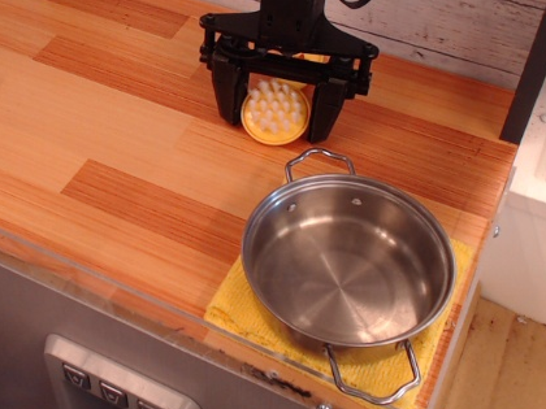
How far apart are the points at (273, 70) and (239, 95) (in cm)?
3.7
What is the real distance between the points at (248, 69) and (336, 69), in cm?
5.2
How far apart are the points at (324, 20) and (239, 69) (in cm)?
5.7
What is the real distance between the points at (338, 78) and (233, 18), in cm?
7.0
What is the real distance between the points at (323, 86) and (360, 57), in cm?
2.6
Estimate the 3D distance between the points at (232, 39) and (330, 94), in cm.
6.6
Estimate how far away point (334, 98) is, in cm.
44.6
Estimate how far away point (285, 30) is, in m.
0.43
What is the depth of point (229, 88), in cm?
46.8
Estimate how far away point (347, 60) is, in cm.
44.8
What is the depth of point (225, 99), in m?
0.47
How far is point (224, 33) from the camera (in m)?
0.47
